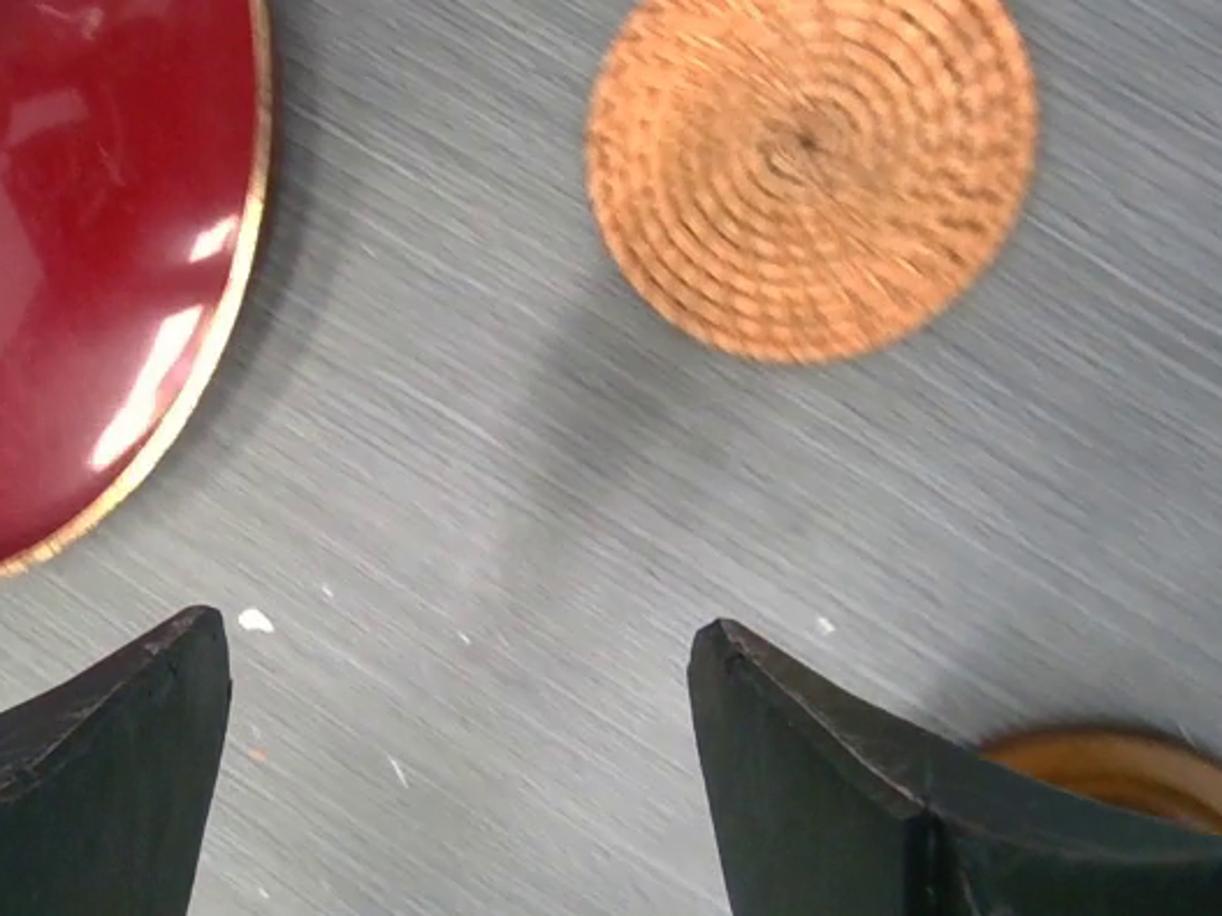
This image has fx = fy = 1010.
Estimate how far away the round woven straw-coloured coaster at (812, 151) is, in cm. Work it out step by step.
Actual size ≈ 10.7 cm
Opposite edges: (587, 154), (1035, 154)
Size in the image = 1035 - 587 = 448 px
Depth = focal length · actual size / size in the image = 1010 · 10.7 / 448 = 24.1 cm
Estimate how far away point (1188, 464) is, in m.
0.247
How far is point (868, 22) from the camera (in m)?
0.238
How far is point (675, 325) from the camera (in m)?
0.265
